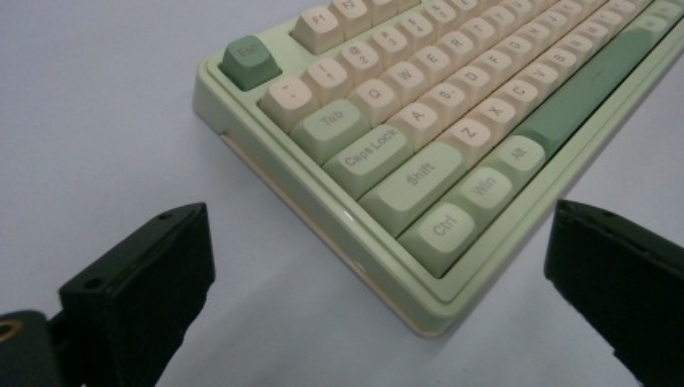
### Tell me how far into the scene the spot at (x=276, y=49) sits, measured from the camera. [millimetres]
156

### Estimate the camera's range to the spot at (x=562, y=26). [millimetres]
183

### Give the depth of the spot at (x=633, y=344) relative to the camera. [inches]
2.7

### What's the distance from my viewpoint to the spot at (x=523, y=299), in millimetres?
130

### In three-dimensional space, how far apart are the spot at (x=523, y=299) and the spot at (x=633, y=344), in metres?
0.064

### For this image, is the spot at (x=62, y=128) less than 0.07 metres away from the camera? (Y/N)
N

